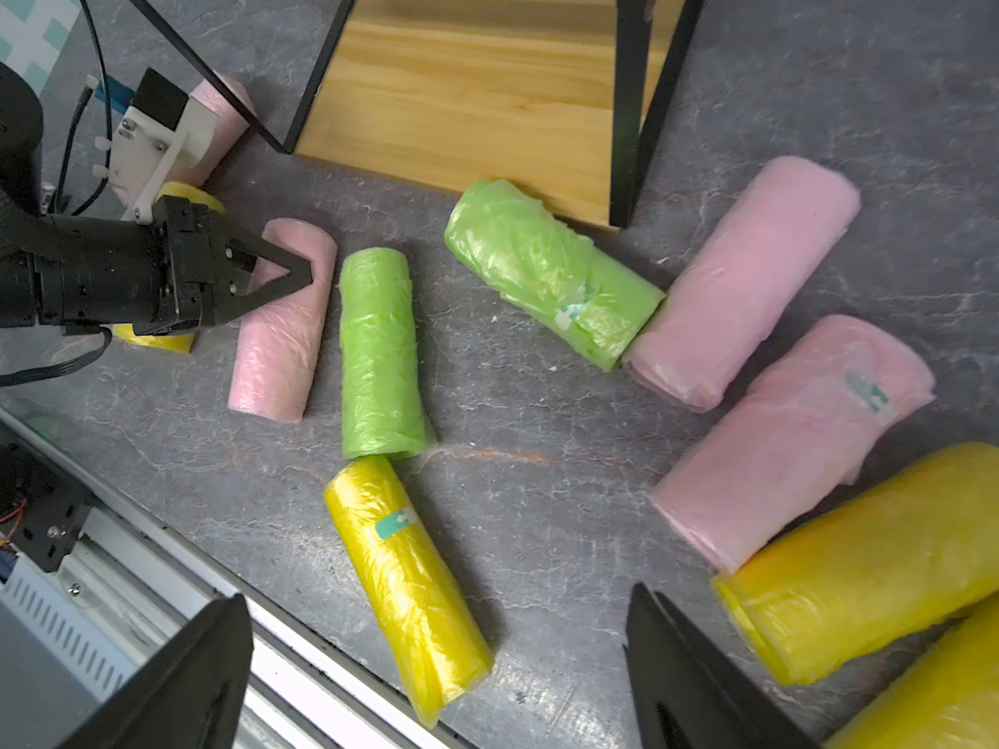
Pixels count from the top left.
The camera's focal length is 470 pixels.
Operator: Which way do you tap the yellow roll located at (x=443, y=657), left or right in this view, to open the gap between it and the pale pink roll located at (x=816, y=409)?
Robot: left
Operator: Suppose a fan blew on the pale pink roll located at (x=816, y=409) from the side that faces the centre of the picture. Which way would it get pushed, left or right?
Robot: right
